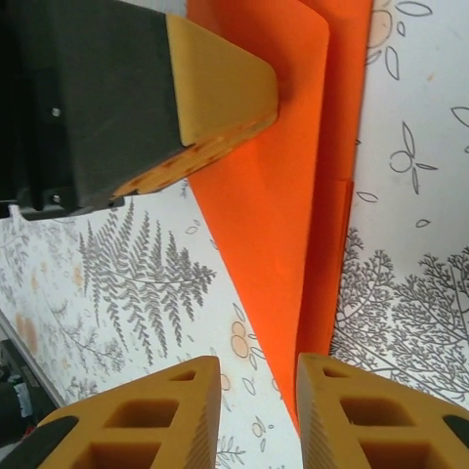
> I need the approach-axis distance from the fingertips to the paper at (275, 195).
6.9 centimeters
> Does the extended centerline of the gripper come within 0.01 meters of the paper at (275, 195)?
No
